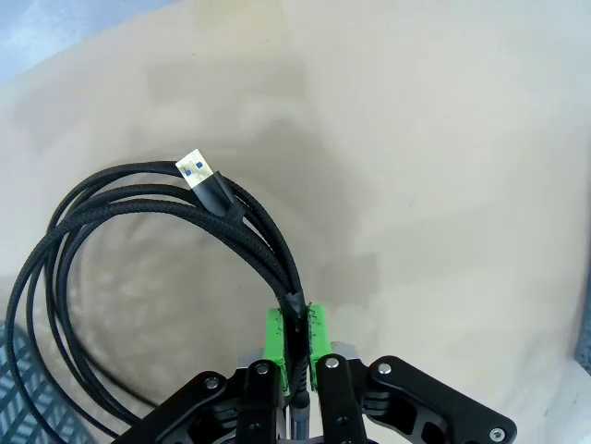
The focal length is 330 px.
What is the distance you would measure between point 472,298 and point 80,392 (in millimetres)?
287

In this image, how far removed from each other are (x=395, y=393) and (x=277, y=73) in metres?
0.145

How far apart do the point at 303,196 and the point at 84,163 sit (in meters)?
0.120

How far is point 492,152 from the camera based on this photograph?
0.561 ft

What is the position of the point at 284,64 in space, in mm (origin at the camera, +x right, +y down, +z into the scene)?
(-5, -79, 150)

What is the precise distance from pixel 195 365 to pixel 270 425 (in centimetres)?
13.2

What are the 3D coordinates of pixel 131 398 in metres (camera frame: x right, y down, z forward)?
(-0.115, 0.120, 0.193)

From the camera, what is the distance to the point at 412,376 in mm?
92

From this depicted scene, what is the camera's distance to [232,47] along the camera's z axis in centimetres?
14.6

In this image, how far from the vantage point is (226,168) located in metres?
0.162

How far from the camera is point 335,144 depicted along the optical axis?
0.535 feet

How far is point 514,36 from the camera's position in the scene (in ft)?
0.503

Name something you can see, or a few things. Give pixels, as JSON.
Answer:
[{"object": "coiled cable", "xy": [138, 231]}]

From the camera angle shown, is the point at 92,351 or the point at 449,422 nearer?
the point at 449,422

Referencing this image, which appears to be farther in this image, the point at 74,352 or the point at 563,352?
the point at 563,352

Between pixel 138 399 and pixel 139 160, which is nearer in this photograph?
pixel 139 160

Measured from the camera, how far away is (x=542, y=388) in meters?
0.234

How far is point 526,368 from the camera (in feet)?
0.727
